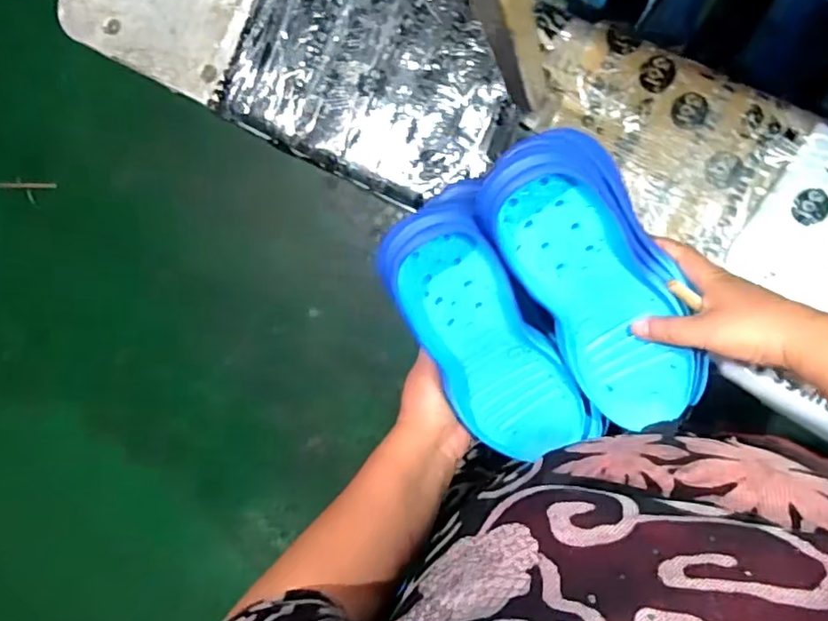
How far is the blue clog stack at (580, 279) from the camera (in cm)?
46.7
